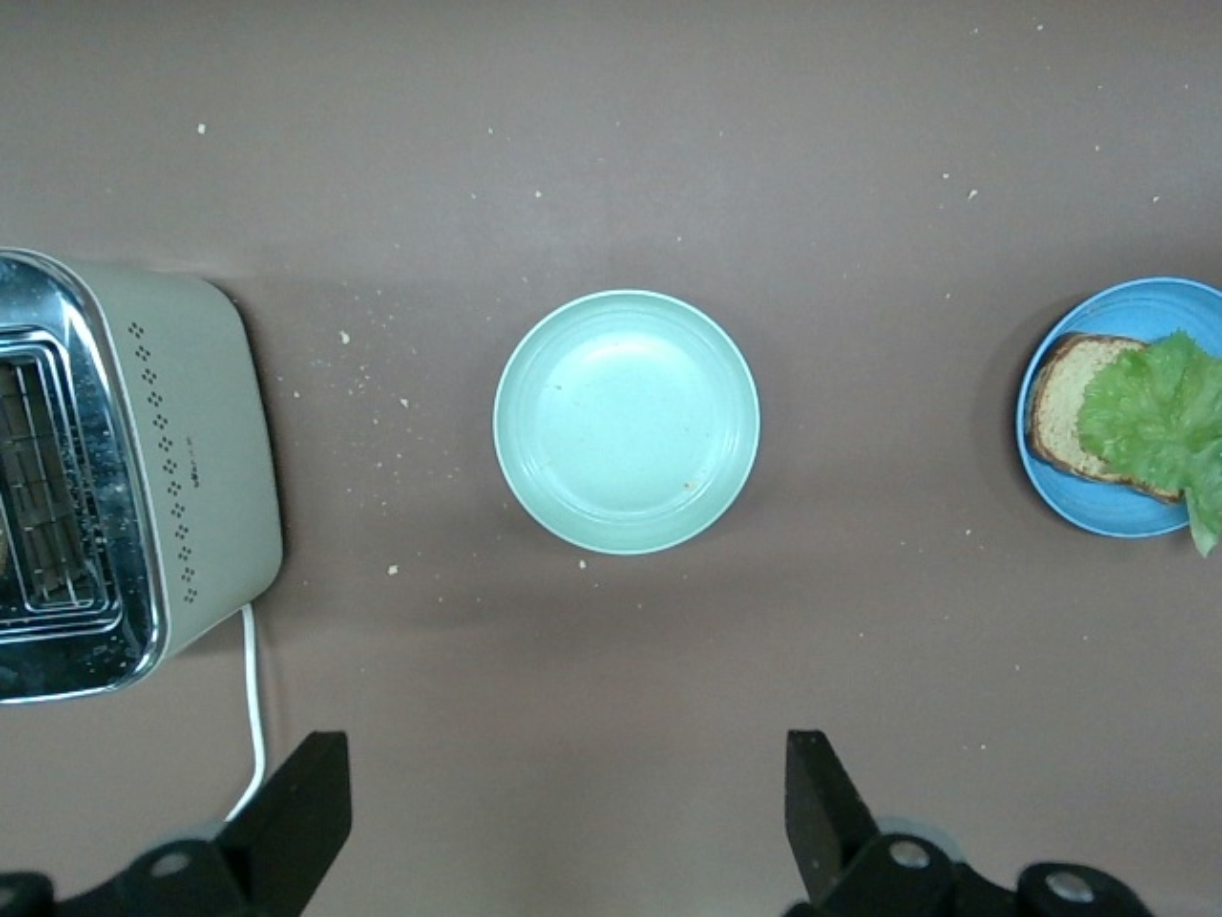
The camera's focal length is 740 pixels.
For the pale green plate near x=629, y=423, the width is 19.9 centimetres.
The bread slice is at a depth of 55.1 centimetres.
Looking at the green lettuce leaf and the toaster, what sits nearer the lens is the toaster.
